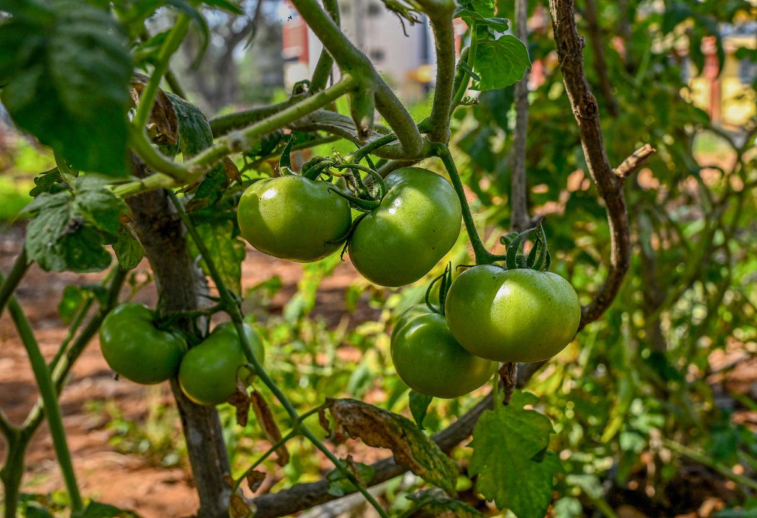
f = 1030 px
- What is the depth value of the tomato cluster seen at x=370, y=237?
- 54.5 centimetres
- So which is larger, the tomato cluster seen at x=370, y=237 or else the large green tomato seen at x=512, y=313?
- The tomato cluster
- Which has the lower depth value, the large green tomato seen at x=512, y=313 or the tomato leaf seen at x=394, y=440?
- The large green tomato
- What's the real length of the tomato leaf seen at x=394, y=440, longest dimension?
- 9.9 centimetres
